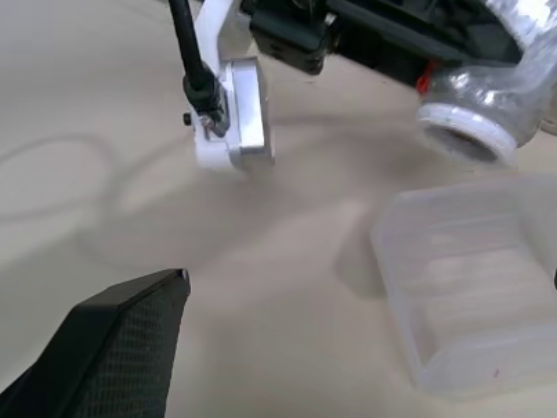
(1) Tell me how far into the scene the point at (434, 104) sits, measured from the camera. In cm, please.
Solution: 20.2
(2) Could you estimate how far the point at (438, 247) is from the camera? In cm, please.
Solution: 30.5
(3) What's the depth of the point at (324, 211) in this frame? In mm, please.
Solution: 336
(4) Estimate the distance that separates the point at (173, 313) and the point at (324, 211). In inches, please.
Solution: 9.6
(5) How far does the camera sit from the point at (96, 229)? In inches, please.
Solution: 13.6
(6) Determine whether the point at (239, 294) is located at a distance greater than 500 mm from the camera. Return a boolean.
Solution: false
